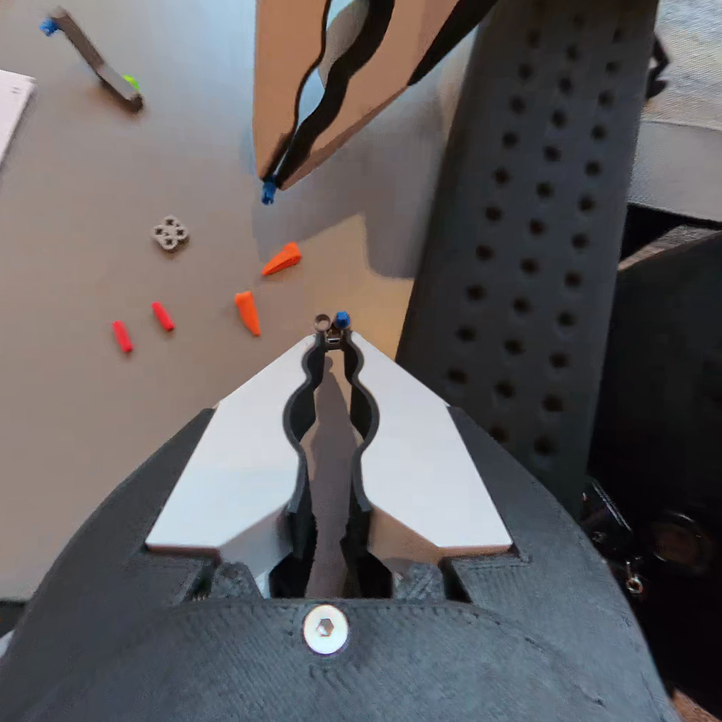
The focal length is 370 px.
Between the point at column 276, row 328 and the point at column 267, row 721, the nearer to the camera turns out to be the point at column 267, row 721.
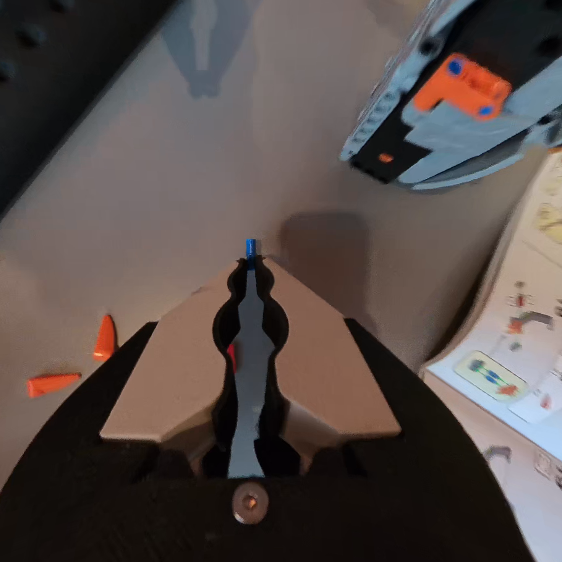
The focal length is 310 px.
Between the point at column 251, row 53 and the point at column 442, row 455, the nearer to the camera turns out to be the point at column 442, row 455.
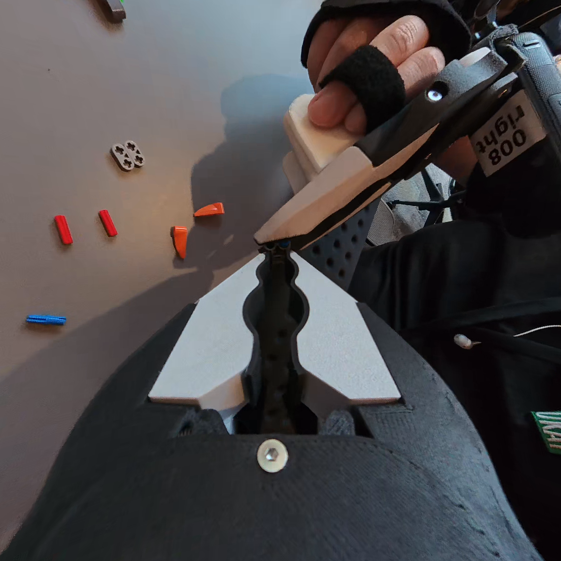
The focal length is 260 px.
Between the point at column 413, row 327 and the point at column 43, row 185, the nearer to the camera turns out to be the point at column 43, row 185.
